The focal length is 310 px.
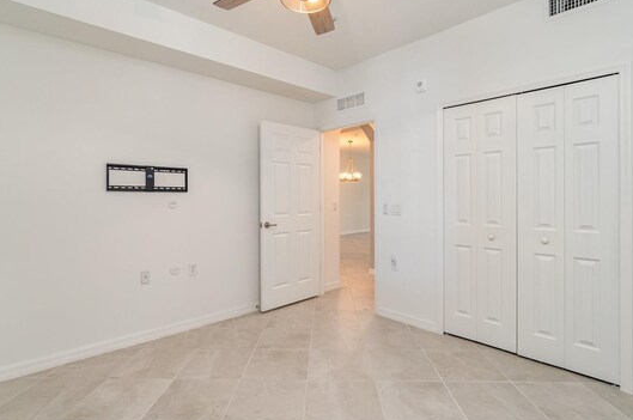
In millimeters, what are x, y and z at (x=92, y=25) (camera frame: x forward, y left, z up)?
(2290, 1629, 1349)

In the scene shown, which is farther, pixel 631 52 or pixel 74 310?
pixel 74 310

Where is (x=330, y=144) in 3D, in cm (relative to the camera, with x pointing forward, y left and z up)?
(434, -21, 93)

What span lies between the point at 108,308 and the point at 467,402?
284 centimetres

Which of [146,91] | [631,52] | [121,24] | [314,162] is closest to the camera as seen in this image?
[631,52]

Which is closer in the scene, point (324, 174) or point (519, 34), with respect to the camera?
point (519, 34)

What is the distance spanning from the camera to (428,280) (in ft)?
9.95

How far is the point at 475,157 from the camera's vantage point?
2715mm

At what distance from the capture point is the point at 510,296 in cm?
256

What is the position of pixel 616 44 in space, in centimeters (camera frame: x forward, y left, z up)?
(199, -200, 110)

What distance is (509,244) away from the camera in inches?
101

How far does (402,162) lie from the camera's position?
10.5ft

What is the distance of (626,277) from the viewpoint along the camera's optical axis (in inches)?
78.4

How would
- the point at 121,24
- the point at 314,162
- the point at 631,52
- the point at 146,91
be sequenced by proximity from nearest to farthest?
the point at 631,52 → the point at 121,24 → the point at 146,91 → the point at 314,162

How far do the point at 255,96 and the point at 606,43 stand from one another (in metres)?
3.11

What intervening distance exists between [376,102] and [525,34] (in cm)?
144

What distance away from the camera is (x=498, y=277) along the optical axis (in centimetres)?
262

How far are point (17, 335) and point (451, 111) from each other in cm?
392

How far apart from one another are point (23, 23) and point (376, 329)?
3773 mm

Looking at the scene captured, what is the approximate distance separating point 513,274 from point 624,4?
78.9 inches

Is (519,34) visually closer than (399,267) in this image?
Yes

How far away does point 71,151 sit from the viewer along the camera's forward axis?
2531mm

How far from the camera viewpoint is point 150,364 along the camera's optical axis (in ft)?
8.23
